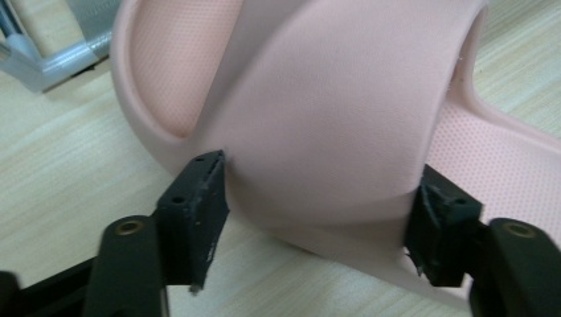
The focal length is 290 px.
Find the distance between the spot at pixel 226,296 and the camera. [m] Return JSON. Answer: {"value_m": 0.139}
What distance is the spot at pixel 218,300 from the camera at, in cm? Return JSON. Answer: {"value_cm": 13.8}
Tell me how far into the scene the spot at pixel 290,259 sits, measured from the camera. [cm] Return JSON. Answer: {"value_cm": 14.4}
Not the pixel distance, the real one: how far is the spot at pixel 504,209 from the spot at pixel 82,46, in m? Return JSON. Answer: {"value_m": 0.224}
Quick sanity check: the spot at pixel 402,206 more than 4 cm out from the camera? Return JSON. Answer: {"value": true}
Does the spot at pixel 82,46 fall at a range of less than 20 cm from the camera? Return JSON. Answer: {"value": true}
